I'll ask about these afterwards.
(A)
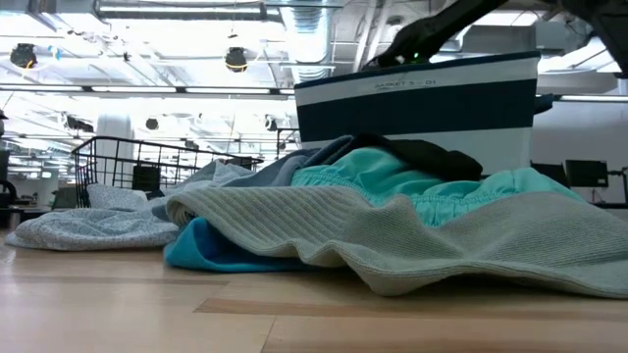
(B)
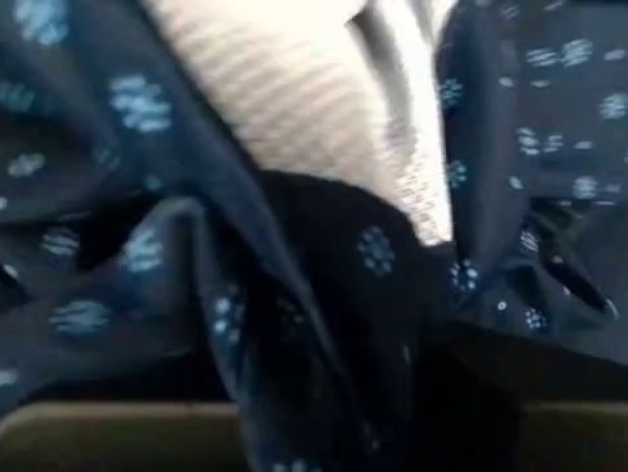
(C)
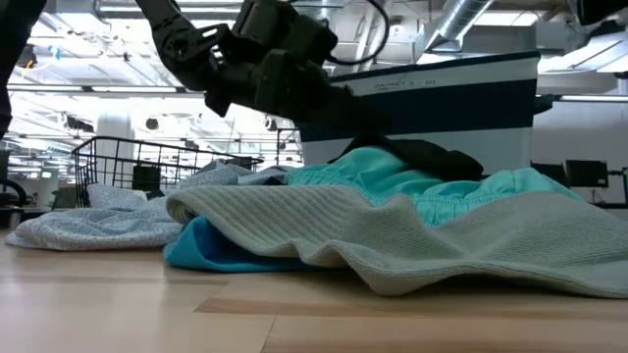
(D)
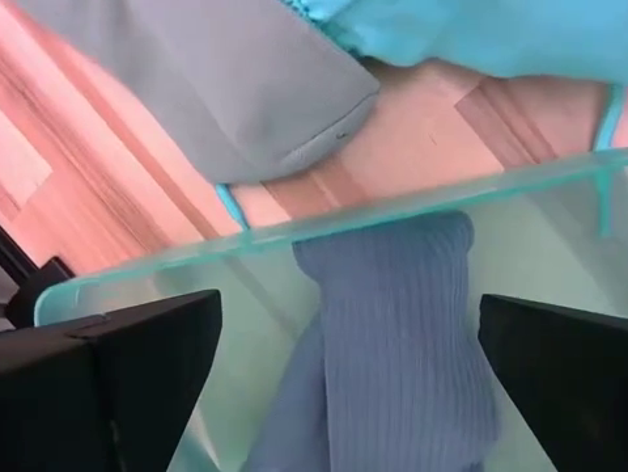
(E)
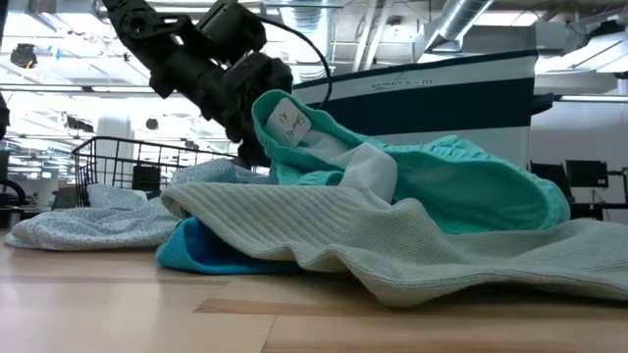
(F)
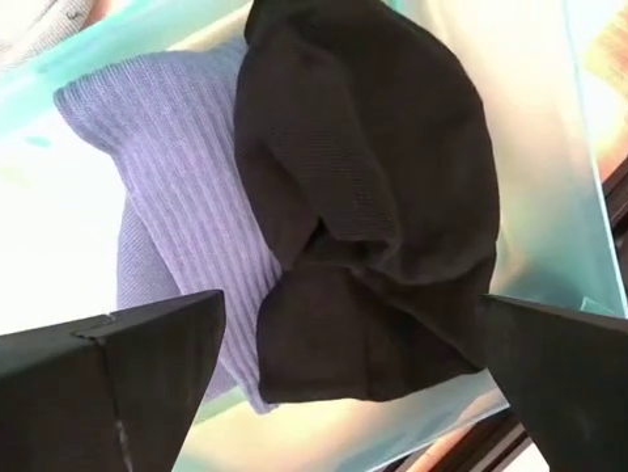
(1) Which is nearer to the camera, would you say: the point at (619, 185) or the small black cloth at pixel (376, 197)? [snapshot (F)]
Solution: the small black cloth at pixel (376, 197)
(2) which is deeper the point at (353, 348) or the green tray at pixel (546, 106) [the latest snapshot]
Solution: the point at (353, 348)
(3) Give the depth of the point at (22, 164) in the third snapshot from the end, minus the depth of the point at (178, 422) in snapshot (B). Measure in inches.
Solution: 7.8 inches
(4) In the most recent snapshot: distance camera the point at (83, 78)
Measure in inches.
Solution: 5.1 inches
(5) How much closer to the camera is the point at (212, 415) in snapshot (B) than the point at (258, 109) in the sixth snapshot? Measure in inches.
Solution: 3.7 inches
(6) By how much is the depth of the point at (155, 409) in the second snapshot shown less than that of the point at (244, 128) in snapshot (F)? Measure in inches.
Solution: 3.8 inches
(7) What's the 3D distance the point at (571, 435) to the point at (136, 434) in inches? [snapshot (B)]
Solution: 1.5 inches
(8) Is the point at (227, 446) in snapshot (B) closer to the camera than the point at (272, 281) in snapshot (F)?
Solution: yes
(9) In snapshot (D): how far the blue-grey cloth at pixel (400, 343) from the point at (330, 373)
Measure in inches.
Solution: 1.4 inches
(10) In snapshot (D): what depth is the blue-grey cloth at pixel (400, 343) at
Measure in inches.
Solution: 7.0 inches
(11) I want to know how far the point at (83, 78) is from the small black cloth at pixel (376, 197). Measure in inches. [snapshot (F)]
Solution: 3.8 inches
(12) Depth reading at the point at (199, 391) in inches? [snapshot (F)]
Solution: 3.7 inches
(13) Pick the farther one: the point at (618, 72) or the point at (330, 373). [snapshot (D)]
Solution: the point at (330, 373)
